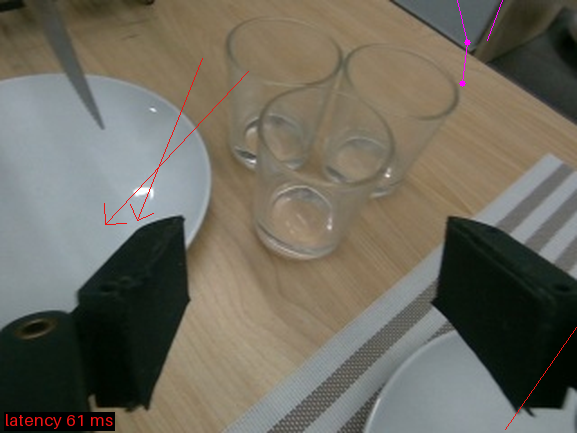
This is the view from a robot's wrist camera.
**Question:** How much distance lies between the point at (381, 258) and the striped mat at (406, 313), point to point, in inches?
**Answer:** Approximately 1.5in

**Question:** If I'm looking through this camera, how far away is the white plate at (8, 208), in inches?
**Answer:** Approximately 9.4in

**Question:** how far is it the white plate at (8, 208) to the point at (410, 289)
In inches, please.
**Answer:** Approximately 10.2in

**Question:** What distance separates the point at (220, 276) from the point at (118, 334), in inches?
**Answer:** Approximately 7.0in

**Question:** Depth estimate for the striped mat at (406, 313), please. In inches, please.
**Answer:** Approximately 9.7in

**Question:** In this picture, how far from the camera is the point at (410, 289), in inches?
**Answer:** Approximately 10.1in

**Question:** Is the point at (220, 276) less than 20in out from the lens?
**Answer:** Yes

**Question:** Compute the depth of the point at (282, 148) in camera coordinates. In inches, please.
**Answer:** Approximately 10.3in

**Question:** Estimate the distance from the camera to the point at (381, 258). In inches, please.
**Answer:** Approximately 10.5in

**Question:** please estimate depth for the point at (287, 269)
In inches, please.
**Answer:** Approximately 9.9in

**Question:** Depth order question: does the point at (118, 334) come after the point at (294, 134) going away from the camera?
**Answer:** No

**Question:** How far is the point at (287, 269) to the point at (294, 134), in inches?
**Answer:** Approximately 3.4in

